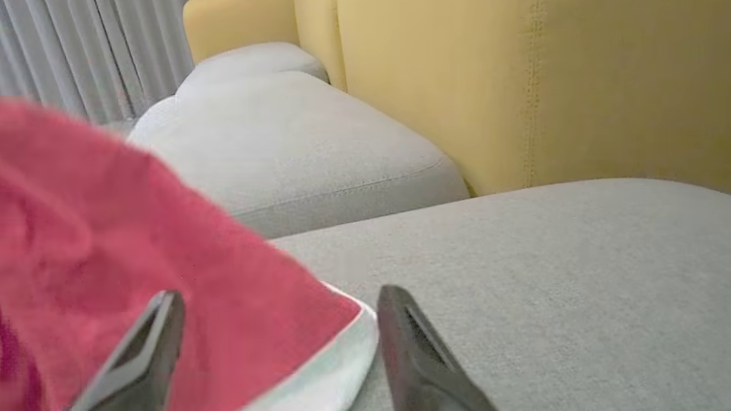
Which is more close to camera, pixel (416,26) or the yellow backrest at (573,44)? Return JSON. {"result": "yellow backrest at (573,44)"}
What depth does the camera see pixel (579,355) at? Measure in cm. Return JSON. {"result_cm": 24.9}
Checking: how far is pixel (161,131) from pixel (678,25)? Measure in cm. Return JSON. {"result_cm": 82.4}
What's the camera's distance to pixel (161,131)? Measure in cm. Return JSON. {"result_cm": 94.9}
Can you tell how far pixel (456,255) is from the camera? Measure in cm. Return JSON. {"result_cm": 34.4}
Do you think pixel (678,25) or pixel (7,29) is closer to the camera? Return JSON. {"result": "pixel (678,25)"}
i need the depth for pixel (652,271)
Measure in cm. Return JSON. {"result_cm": 31.2}
